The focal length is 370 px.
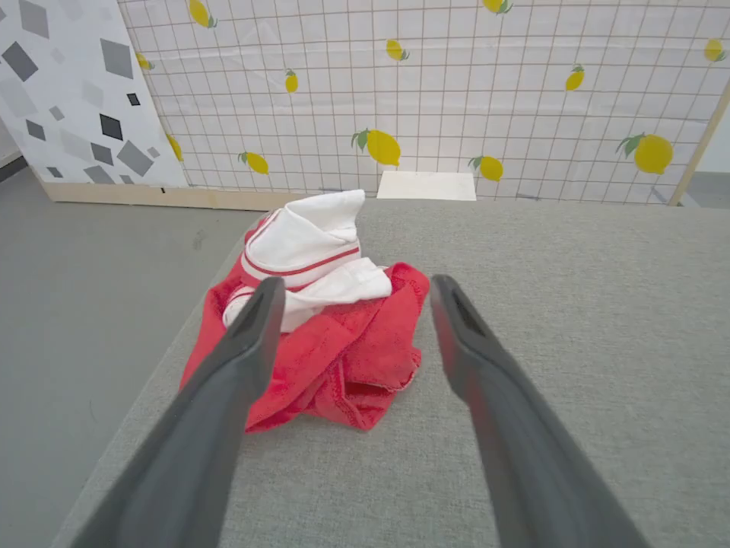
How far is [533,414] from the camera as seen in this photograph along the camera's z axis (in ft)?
0.220

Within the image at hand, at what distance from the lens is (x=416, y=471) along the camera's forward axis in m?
0.211

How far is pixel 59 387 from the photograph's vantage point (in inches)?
27.89

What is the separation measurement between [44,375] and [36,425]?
121 mm

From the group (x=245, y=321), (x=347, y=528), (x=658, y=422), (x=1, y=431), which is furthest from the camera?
(x=1, y=431)

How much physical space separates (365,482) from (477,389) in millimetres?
163

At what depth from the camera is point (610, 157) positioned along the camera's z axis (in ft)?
2.741

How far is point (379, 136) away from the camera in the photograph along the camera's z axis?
0.874 metres

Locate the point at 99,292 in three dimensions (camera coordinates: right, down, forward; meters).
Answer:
(-0.682, 0.048, 0.899)

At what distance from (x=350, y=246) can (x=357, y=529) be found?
0.538ft

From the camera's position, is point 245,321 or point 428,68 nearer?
point 245,321

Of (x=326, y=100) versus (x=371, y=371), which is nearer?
(x=371, y=371)

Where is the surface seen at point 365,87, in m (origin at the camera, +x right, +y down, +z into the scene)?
(0.001, -0.412, 0.801)

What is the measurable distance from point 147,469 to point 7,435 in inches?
35.77

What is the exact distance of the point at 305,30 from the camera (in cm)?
73.7

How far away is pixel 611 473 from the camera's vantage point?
203mm

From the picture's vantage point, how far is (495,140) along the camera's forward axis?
0.844 meters

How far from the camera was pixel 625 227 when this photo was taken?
365mm

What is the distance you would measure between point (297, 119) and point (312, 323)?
787 millimetres

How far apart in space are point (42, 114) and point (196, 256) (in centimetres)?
61.0

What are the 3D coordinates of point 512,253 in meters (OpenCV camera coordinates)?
(0.132, -0.019, 0.340)

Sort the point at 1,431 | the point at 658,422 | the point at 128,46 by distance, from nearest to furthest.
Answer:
1. the point at 658,422
2. the point at 1,431
3. the point at 128,46
